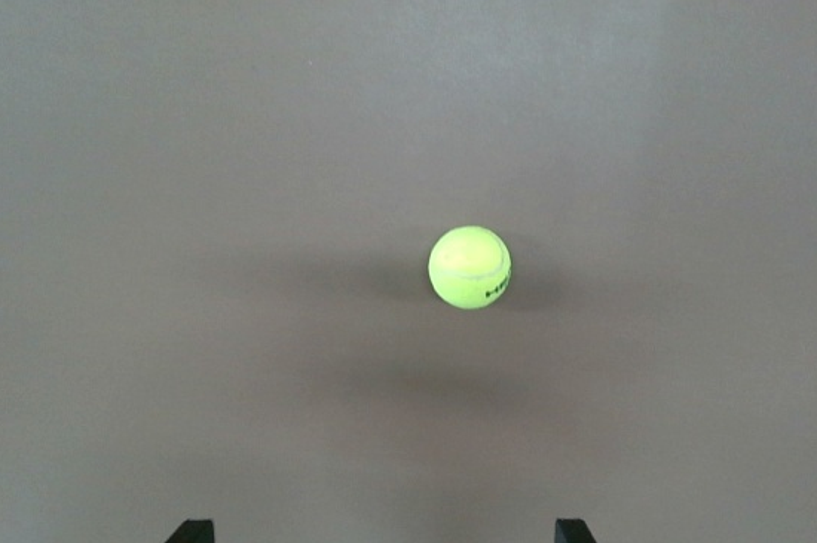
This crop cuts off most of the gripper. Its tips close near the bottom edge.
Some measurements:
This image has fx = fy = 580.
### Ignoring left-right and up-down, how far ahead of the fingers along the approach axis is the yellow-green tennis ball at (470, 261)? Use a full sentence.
Counting only the direction the gripper points, the yellow-green tennis ball at (470, 261) is ahead of the jaw tips by 278 mm.

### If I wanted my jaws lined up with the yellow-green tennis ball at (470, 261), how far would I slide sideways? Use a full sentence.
The lateral move that lines the hand up with the yellow-green tennis ball at (470, 261) is 45 mm right.

